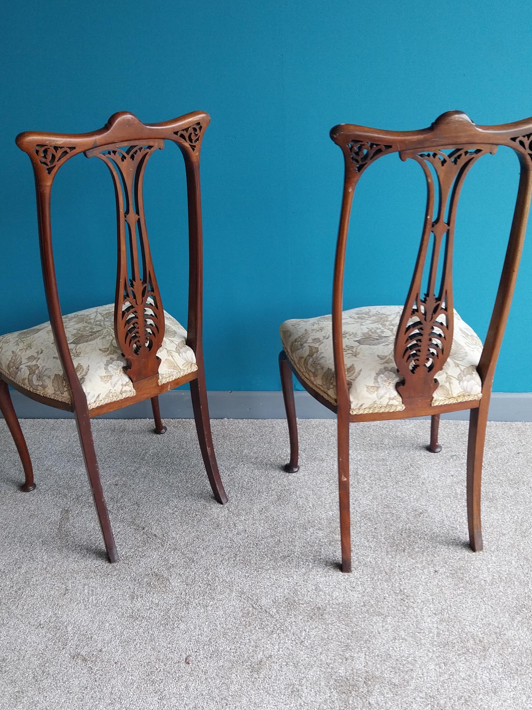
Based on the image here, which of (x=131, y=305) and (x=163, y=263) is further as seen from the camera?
(x=163, y=263)

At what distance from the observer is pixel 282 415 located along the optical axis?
2445mm

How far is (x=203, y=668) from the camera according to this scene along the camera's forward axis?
1.43m

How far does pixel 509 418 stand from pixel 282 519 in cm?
97

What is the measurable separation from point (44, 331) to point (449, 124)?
115 cm

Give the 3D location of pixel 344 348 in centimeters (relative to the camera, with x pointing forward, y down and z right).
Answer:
(169, -2, 20)

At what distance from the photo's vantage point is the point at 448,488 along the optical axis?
78.9 inches

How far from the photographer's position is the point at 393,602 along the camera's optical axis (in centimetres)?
159

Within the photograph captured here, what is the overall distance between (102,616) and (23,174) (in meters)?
1.41

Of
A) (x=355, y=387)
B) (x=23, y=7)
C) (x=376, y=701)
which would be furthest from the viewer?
(x=23, y=7)

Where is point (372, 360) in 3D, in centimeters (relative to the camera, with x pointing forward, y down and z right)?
(161, 1, 25)

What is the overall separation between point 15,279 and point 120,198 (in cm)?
101

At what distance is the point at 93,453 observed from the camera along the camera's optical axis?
170cm

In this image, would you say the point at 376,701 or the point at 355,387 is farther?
the point at 355,387

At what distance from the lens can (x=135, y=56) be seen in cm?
206

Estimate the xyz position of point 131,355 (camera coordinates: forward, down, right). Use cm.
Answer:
(167, 0, -33)

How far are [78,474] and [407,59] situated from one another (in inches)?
63.5

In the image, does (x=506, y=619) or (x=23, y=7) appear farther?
(x=23, y=7)

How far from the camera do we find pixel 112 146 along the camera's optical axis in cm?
145

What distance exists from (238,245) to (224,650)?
1.26 metres

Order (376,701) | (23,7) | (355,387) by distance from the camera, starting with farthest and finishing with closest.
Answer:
1. (23,7)
2. (355,387)
3. (376,701)

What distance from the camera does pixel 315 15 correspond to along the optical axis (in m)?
1.98

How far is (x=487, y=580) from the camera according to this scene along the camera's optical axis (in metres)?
1.64
